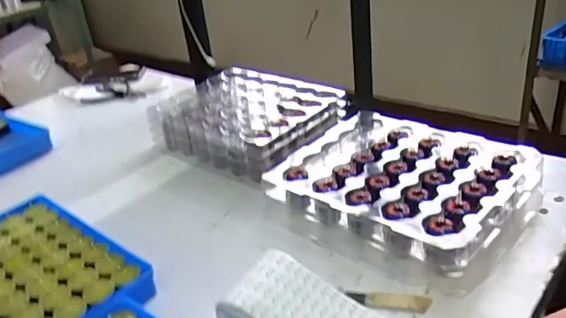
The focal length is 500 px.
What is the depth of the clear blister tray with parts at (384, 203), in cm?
68.8
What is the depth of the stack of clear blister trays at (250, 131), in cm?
93.4
